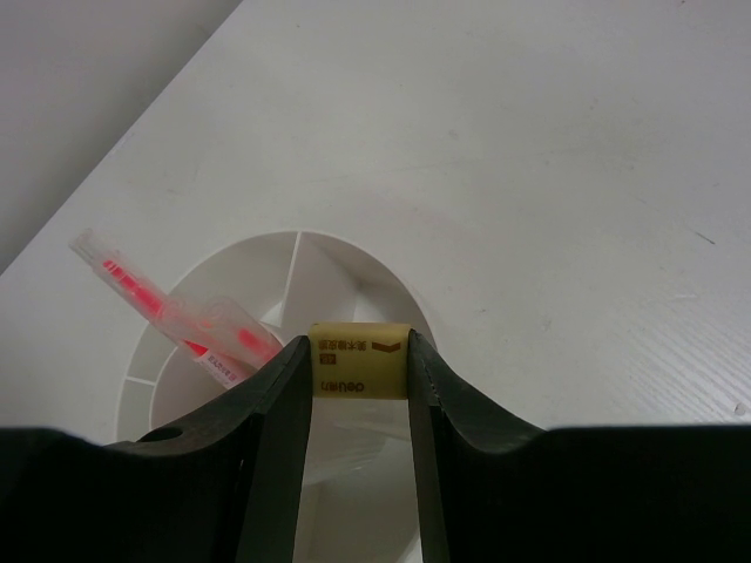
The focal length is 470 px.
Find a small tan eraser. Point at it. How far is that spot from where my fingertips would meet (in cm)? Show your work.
Where the fingertips would meet: at (361, 344), depth ~ 14.9 cm
Small tan eraser: at (358, 358), depth ~ 14.0 cm
Ahead = object depth - fingertip depth = 14.0 - 14.9 = -0.9 cm
Right of the fingertips ~ -0.1 cm
Down from the fingertips ~ 0.3 cm
Straight-line distance = sqrt(ahead**2 + right**2 + down**2) = sqrt((-0.9)**2 + (-0.1)**2 + 0.3**2) = 1.0 cm
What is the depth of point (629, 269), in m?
0.236
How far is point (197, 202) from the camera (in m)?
0.348
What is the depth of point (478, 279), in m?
0.261
